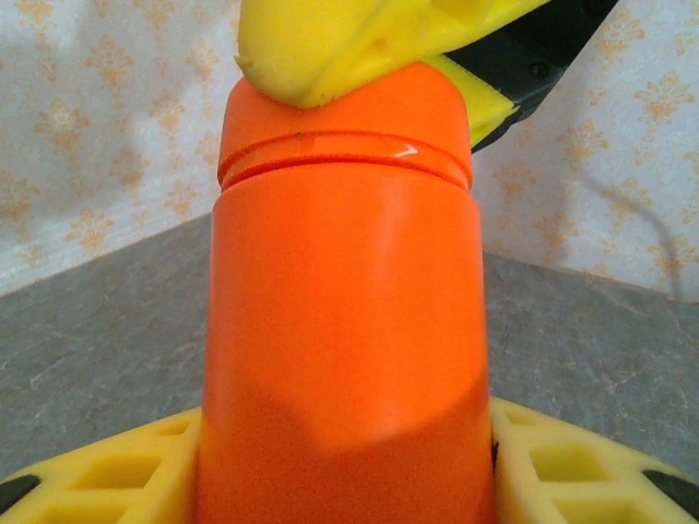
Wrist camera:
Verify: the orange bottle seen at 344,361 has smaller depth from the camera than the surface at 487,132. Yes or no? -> Yes.
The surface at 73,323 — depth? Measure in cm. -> 42 centimeters.
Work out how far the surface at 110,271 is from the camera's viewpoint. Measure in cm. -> 51 centimeters.
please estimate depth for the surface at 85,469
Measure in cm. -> 6 centimeters.
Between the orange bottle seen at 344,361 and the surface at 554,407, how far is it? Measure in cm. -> 35 centimeters.
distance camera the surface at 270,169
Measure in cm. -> 7 centimeters.
